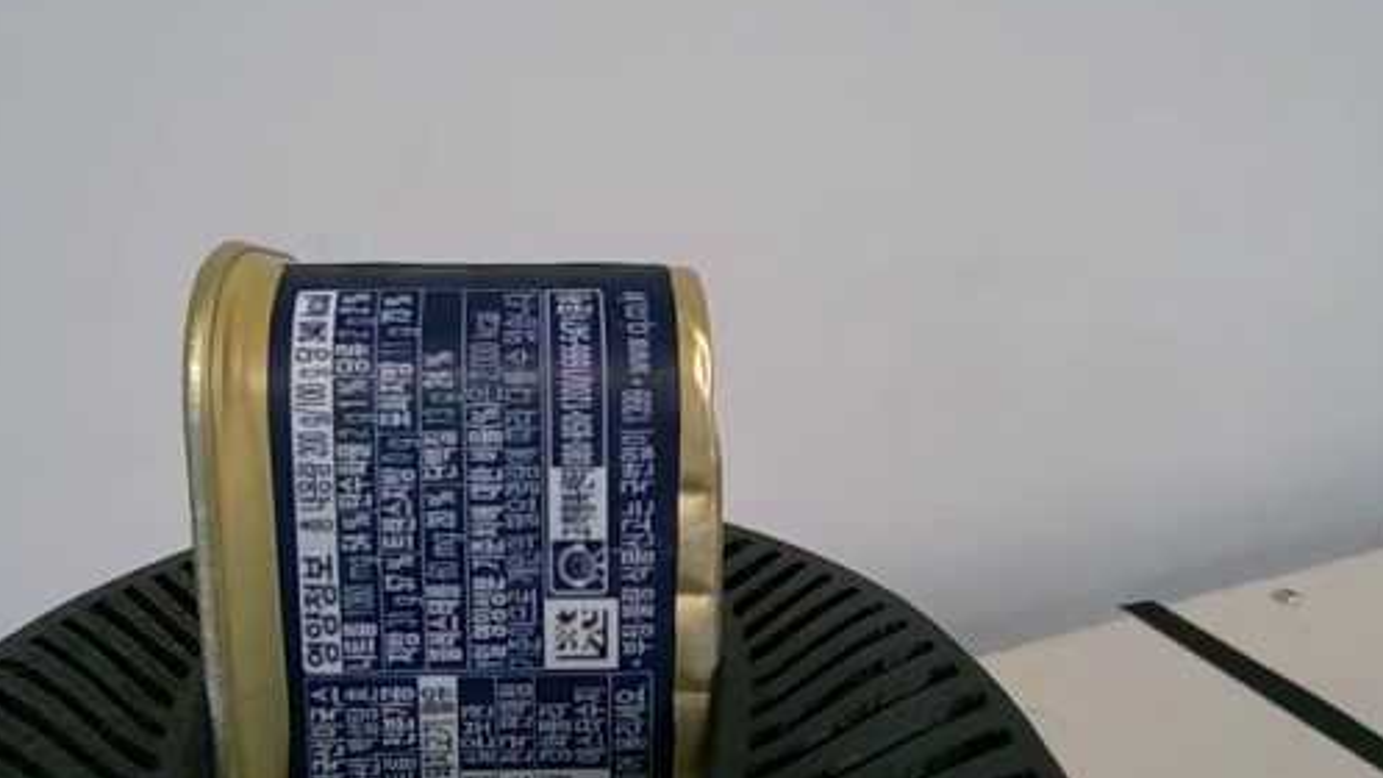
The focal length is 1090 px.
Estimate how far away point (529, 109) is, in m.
0.438
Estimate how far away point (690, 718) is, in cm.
10.1
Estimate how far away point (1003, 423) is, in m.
0.587
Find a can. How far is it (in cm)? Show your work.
Location: (459, 462)
Edges: (209, 685), (718, 645)
Size in pixels = √((718 − 209)² + (685 − 645)²) = 511 px
Physical size ≈ 4.7 cm
Distance = focal length × physical size ÷ size in pixels = 1090 × 4.7 ÷ 511 = 10.0 cm
